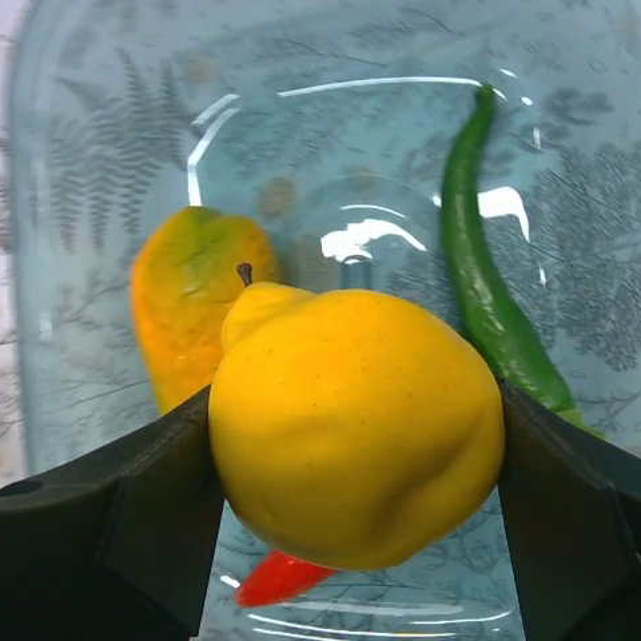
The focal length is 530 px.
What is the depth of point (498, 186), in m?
0.252
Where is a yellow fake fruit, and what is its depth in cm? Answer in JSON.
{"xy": [357, 414], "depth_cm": 10.5}
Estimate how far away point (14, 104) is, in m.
0.289
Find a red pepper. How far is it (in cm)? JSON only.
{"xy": [282, 577], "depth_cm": 24.9}
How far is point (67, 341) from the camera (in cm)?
29.1
